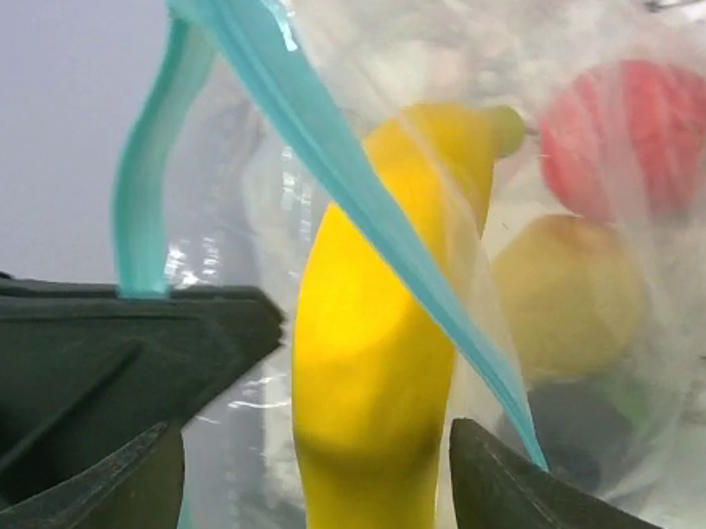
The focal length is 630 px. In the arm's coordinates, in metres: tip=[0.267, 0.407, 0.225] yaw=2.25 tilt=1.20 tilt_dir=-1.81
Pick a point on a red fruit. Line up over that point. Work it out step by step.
Red fruit: pixel (649, 118)
Spot straight below the gripper: (326, 435)
Error right in the image ~ -0.023 m, after correcting for the viewing angle (in raw pixels, the point is right of the landing spot)
Error up in the image ~ 0.113 m
Image right, in the arm's axes = (cos(yaw), sin(yaw)) = (cos(2.25), sin(2.25)) = (-0.628, 0.778)
Image up, in the arm's axes = (-sin(yaw), cos(yaw)) = (-0.778, -0.628)
Move = error right * image right + error up * image up = -0.023 * (-0.628, 0.778) + 0.113 * (-0.778, -0.628) = (-0.073, -0.089) m
Goal = tip + move = (0.267, 0.407) + (-0.073, -0.089) = (0.194, 0.318) m
Length of the move = sqrt((-0.073)**2 + (-0.089)**2) = 0.115 m
Lined up before moving (within 0.02 m)? 0.115 >= 0.02, so no
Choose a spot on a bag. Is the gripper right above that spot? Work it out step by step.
Bag: pixel (576, 171)
Spot straight below the gripper: (326, 435)
Error right in the image ~ -0.048 m, after correcting for the viewing angle (in raw pixels, the point is right of the landing spot)
Error up in the image ~ 0.094 m
Image right, in the arm's axes = (cos(yaw), sin(yaw)) = (cos(2.25), sin(2.25)) = (-0.628, 0.778)
Image up, in the arm's axes = (-sin(yaw), cos(yaw)) = (-0.778, -0.628)
Move = error right * image right + error up * image up = -0.048 * (-0.628, 0.778) + 0.094 * (-0.778, -0.628) = (-0.043, -0.096) m
Goal = tip + move = (0.267, 0.407) + (-0.043, -0.096) = (0.224, 0.311) m
Length of the move = sqrt((-0.043)**2 + (-0.096)**2) = 0.105 m
Lined up (within 0.02 m)? 0.105 >= 0.02, so no
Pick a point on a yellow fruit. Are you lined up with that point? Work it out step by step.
Yellow fruit: pixel (568, 279)
Spot straight below the gripper: (326, 435)
Error right in the image ~ -0.057 m, after correcting for the viewing angle (in raw pixels, the point is right of the landing spot)
Error up in the image ~ 0.047 m
Image right, in the arm's axes = (cos(yaw), sin(yaw)) = (cos(2.25), sin(2.25)) = (-0.628, 0.778)
Image up, in the arm's axes = (-sin(yaw), cos(yaw)) = (-0.778, -0.628)
Move = error right * image right + error up * image up = -0.057 * (-0.628, 0.778) + 0.047 * (-0.778, -0.628) = (-0.001, -0.074) m
Goal = tip + move = (0.267, 0.407) + (-0.001, -0.074) = (0.266, 0.333) m
Length of the move = sqrt((-0.001)**2 + (-0.074)**2) = 0.074 m
Lined up (within 0.02 m)? 0.074 >= 0.02, so no
